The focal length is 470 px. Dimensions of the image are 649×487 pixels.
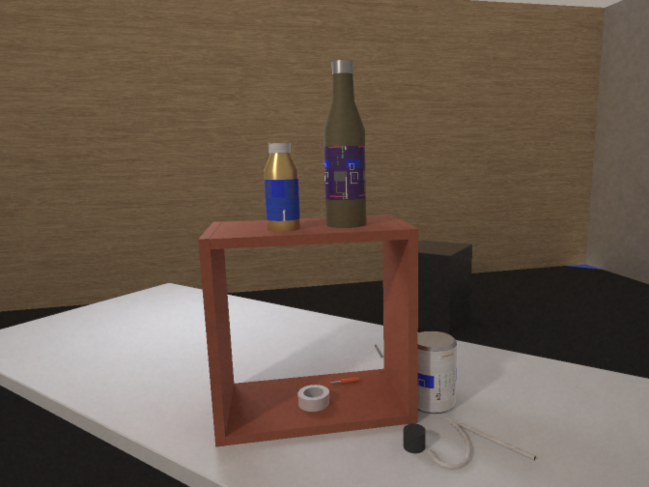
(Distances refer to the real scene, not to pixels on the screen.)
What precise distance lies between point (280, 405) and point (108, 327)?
626 millimetres

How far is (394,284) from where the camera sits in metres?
0.74

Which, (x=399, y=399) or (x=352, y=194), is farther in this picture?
(x=399, y=399)

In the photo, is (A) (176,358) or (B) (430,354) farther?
(A) (176,358)

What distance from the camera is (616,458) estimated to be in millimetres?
596

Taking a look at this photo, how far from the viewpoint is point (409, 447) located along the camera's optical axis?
24.97 inches

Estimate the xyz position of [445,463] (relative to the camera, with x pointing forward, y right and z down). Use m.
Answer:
(0.599, 0.156, 0.283)

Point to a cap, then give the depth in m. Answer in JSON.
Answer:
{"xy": [414, 438], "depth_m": 0.628}

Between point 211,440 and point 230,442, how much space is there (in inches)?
1.30

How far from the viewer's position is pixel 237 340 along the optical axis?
105.8 cm

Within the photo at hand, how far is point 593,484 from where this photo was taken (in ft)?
1.81

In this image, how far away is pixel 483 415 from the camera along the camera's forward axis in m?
0.71

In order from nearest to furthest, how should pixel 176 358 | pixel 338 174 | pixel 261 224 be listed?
pixel 338 174, pixel 261 224, pixel 176 358

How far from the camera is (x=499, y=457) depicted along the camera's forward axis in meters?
0.61

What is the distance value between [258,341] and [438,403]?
1.510ft

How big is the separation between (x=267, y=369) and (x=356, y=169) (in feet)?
1.47

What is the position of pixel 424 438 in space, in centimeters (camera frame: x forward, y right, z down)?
(63.4, 13.6, 26.5)

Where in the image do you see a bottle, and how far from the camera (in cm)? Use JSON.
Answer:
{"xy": [344, 154], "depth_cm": 65.7}

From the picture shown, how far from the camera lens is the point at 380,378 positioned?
82.1 cm
